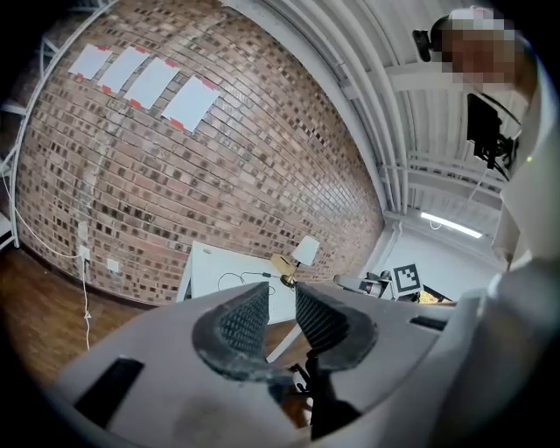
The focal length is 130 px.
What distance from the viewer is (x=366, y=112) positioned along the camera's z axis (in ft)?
3.256

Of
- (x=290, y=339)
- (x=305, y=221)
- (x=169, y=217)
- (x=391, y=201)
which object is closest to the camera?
(x=169, y=217)

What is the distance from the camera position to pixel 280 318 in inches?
20.94

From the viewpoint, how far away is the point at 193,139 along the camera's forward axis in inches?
23.25

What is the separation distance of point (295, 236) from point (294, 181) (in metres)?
0.528

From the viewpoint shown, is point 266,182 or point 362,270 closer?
point 266,182

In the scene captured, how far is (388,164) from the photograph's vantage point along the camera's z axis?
1523mm

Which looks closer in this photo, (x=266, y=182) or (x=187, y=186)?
(x=187, y=186)

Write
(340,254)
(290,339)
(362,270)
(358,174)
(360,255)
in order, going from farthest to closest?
(362,270), (360,255), (340,254), (358,174), (290,339)

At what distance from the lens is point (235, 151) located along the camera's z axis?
2.440 ft

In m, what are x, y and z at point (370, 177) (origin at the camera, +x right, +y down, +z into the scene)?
(1.439, -0.678, 1.830)

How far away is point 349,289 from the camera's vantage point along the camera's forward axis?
0.841 ft

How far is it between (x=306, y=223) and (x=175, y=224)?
1.092 metres

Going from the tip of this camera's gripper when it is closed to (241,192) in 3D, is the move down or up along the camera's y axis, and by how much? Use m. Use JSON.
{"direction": "up", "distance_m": 0.231}

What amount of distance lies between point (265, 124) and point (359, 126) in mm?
1319

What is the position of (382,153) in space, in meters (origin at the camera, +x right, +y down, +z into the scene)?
(1.353, -0.875, 1.388)

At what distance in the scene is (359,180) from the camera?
1643 mm

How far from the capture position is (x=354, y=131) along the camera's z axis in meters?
1.284

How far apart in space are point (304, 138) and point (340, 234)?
4.513 feet

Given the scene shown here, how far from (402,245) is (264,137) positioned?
3.897 metres

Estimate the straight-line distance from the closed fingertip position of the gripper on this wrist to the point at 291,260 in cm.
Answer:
131.5

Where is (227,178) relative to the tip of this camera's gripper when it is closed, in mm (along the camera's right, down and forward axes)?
(-342, -312, 661)

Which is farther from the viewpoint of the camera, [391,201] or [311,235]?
[391,201]

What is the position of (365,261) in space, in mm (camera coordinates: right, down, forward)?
(2302, 1142, 3157)

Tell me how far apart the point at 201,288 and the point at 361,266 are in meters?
3.778

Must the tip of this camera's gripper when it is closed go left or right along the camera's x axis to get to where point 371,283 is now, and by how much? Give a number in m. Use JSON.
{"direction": "right", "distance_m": 0.182}

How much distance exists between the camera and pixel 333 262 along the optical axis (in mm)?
1958
